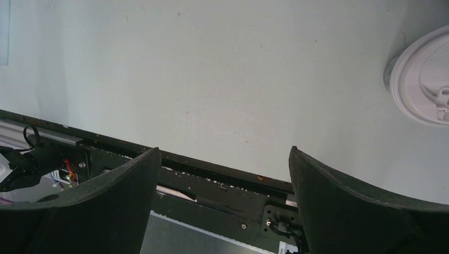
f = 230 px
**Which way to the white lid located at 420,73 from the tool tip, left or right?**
Right, judging by the image.

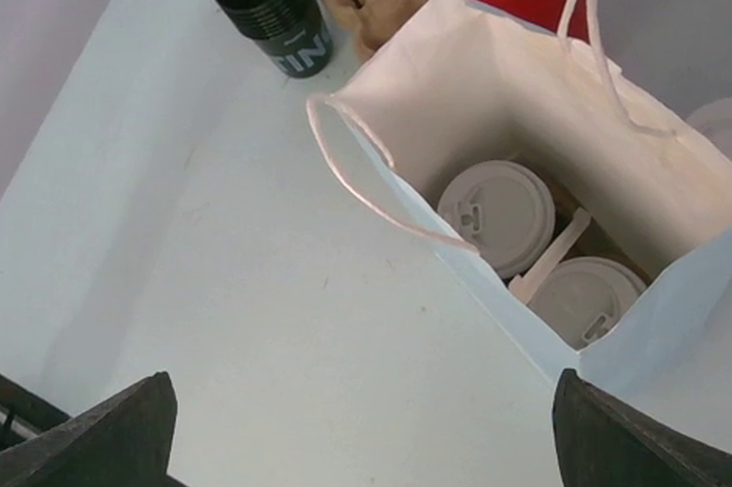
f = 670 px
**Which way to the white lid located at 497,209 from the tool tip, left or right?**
Right, judging by the image.

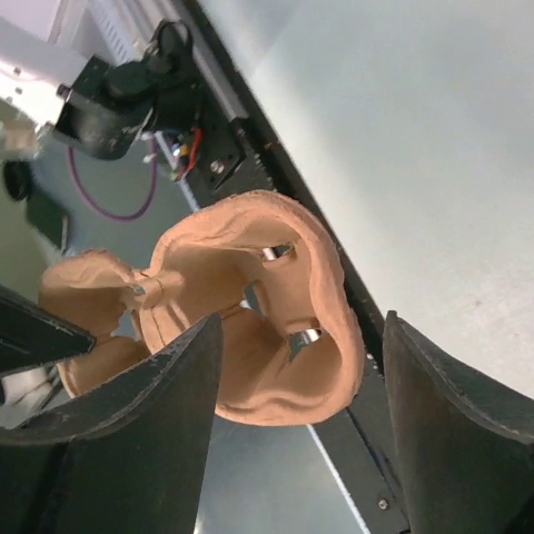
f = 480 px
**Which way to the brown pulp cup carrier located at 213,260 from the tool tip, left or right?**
Left, judging by the image.

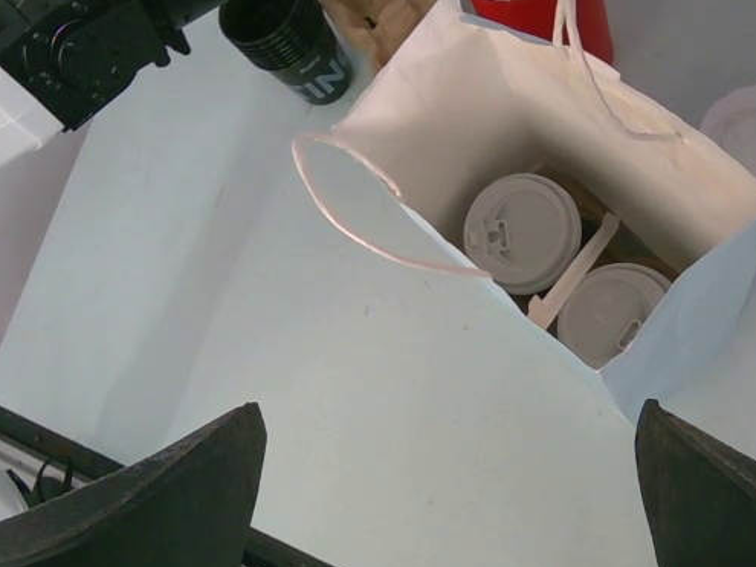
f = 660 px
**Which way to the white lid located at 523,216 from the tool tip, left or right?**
Right, judging by the image.

